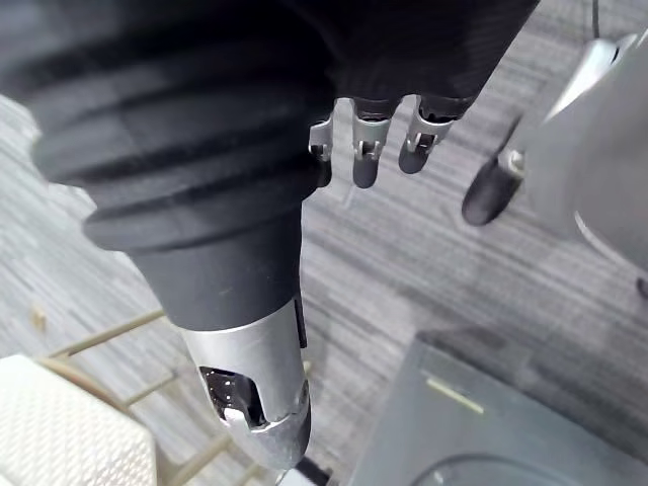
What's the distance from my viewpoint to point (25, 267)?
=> approximately 134.9 cm
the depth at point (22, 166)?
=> approximately 119.0 cm
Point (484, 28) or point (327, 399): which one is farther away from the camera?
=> point (327, 399)
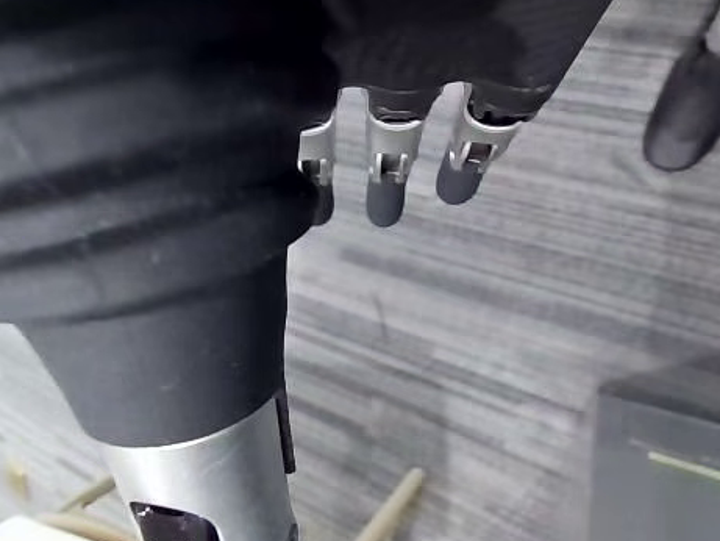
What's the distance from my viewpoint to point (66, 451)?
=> approximately 118.4 cm
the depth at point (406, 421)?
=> approximately 73.7 cm
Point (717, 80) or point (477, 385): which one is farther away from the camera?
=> point (477, 385)
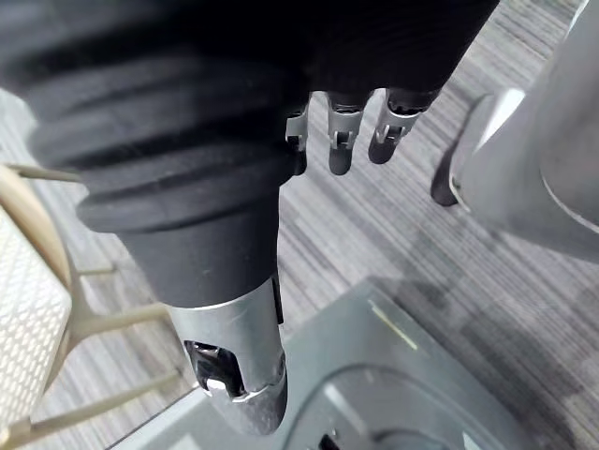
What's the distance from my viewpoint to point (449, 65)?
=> approximately 8.2 cm
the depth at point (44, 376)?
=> approximately 36.3 cm
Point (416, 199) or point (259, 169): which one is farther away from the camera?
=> point (416, 199)
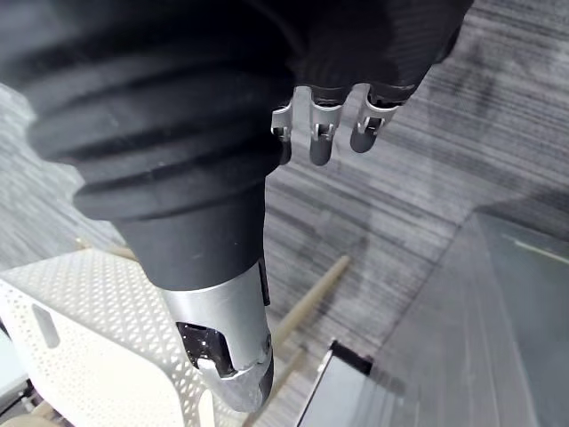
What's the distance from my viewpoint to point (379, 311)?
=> approximately 71.2 cm
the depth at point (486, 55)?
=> approximately 45.3 cm
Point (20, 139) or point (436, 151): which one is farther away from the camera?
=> point (20, 139)
